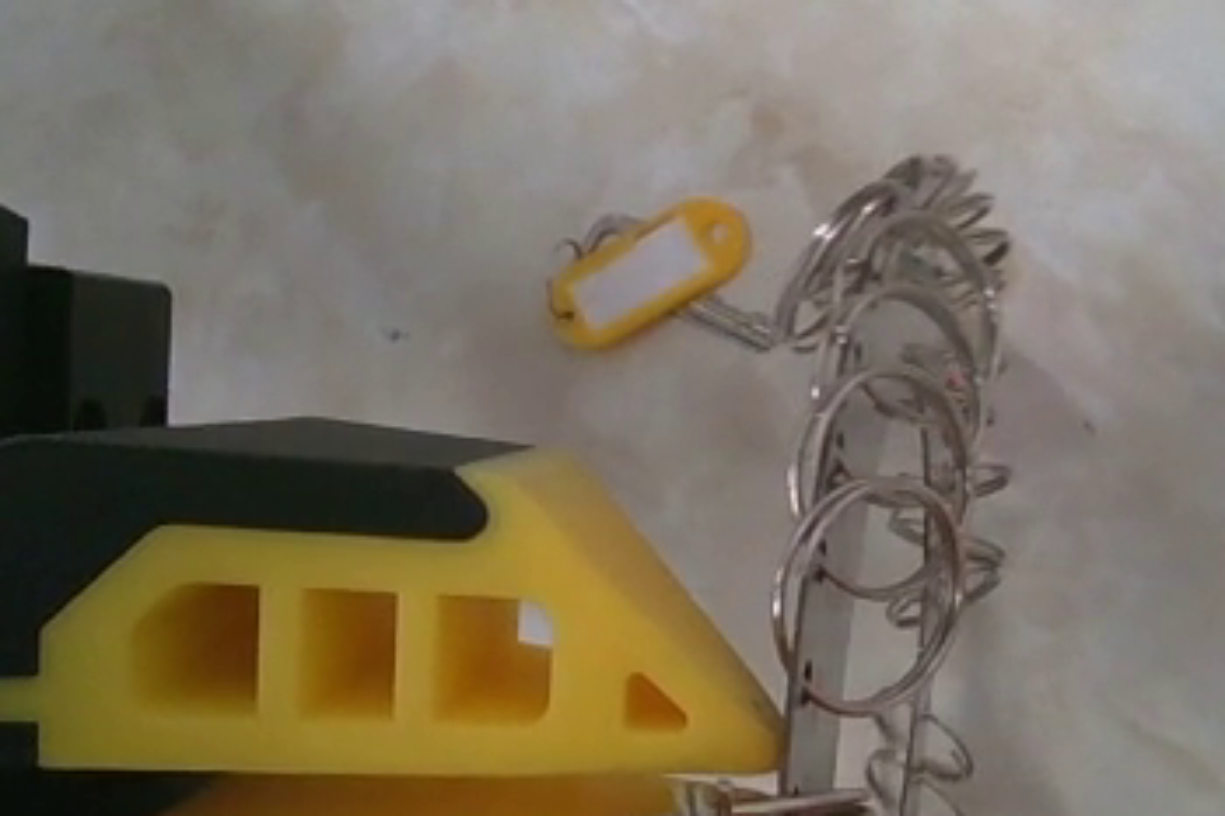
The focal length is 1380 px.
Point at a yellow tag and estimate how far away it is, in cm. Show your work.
Position in the image: (628, 281)
Edge pixels: (557, 322), (745, 220)
Apparent size = sqrt((745 - 557)^2 + (322 - 220)^2) = 214 px
Physical size ≈ 4.8 cm
Depth = focal length * physical size / apparent size = 1380 * 4.8 / 214 = 31.0 cm
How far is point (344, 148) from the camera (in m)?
0.35
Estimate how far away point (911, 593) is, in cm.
26.9
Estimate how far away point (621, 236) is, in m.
0.32
